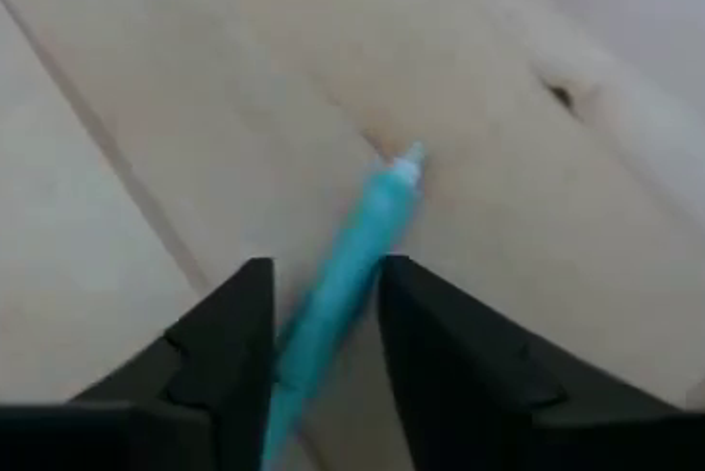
What's the spacing between the jaw tips and the light-blue pen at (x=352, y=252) in millimeters? 26
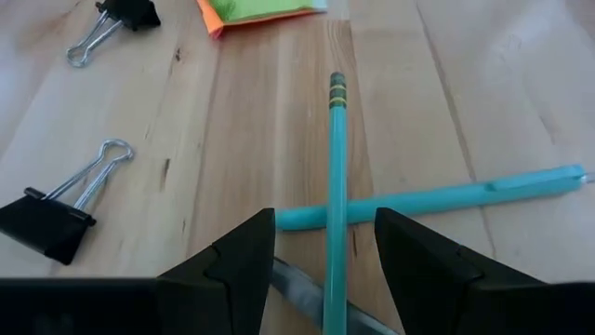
What's the spacing between the jaw tips and the light-blue pen at (x=437, y=199) in millimeters? 49
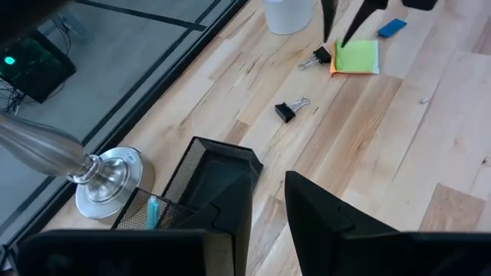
What's the spacing between the jaw tips and the binder clip in millimeters? 312
